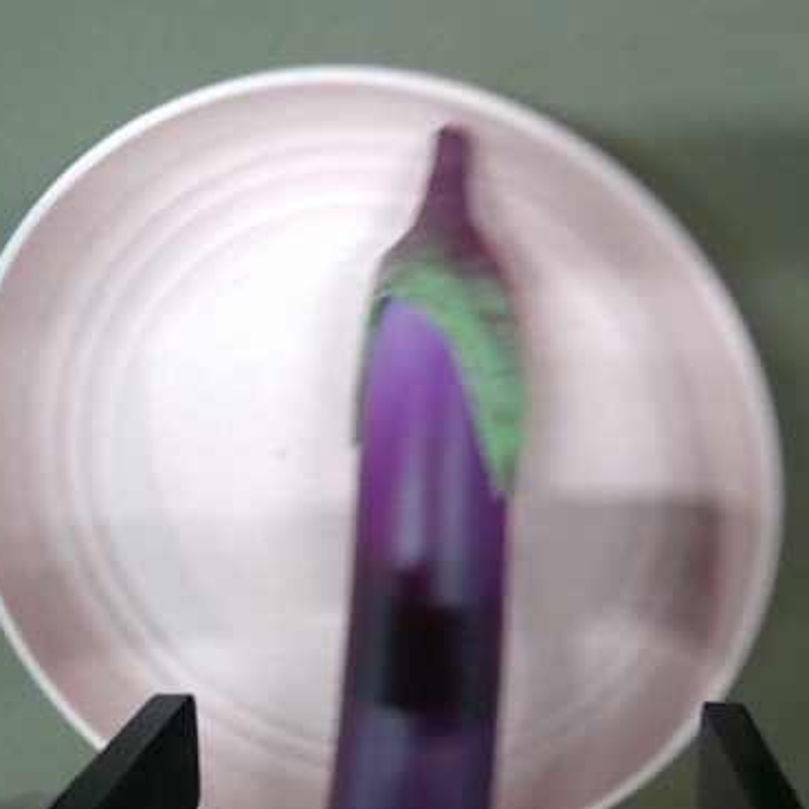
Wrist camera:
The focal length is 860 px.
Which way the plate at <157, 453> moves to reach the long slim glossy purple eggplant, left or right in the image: right.
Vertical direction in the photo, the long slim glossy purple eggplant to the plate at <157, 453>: up.
